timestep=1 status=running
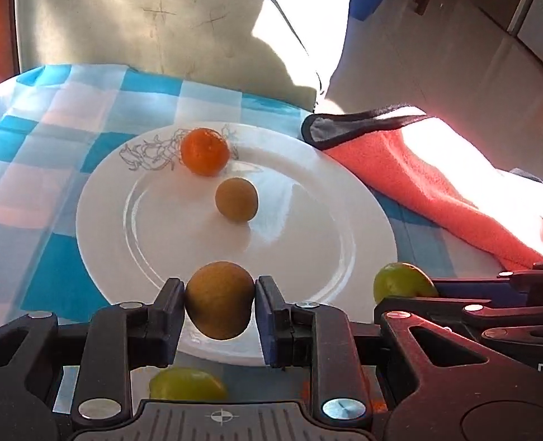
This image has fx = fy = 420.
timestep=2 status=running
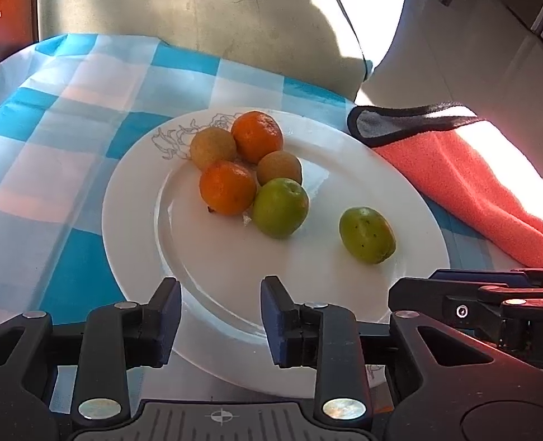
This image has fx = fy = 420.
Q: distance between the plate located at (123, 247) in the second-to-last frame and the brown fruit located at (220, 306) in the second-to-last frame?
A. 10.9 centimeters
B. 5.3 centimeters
A
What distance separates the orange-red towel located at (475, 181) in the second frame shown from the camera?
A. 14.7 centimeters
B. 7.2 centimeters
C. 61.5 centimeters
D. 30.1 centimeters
D
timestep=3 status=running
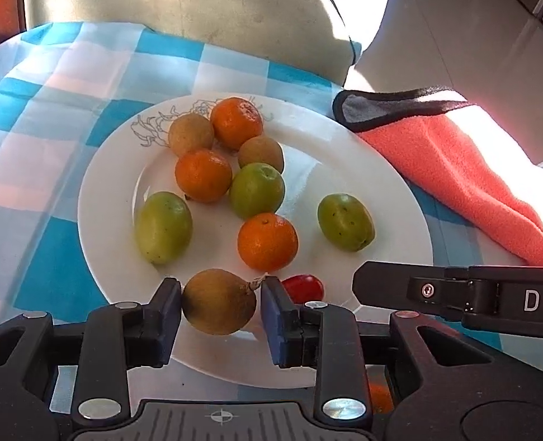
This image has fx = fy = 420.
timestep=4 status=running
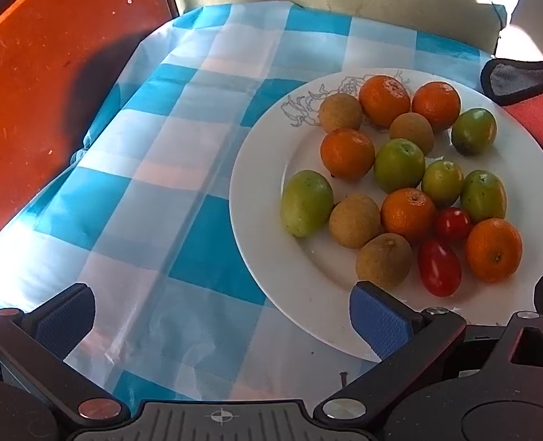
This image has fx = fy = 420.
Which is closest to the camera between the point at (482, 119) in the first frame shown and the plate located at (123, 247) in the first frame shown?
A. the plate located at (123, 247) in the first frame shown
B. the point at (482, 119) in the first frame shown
A
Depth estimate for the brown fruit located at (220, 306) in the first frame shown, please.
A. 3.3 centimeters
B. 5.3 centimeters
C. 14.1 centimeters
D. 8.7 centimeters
C
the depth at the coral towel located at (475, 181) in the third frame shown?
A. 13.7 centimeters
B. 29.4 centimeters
B
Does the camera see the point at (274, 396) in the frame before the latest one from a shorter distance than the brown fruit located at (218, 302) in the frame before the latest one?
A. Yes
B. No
B
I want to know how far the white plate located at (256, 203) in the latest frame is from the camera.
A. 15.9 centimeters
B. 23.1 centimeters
B
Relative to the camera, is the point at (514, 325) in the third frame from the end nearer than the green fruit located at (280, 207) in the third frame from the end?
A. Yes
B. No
A
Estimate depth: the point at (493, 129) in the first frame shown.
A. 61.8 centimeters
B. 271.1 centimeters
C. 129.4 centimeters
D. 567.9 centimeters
C
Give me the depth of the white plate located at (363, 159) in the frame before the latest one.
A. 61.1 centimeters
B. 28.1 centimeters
B
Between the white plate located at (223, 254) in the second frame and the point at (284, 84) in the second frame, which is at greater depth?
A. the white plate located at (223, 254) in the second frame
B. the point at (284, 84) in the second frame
B
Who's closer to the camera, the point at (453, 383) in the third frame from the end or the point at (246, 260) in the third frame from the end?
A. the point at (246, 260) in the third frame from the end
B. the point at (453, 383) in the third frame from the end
B
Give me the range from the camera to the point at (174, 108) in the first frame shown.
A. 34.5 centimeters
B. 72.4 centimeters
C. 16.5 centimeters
A
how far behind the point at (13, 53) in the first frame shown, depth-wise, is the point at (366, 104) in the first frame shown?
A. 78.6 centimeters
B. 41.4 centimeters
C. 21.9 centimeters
A
